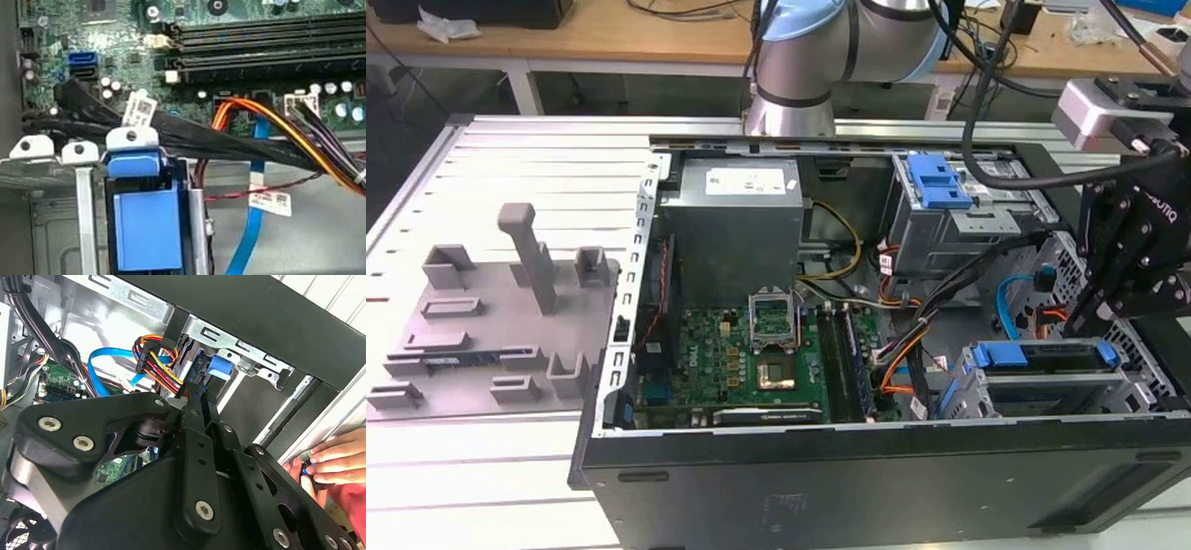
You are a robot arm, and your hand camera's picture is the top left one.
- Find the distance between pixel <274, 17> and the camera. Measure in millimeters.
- 330 millimeters
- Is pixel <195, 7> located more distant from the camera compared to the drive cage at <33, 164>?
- yes
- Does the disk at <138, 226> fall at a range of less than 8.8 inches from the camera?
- yes
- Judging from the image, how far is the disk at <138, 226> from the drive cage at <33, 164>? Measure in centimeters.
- 4.4 centimeters
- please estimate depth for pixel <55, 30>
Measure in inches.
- 13.0 inches
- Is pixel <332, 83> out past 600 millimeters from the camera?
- no
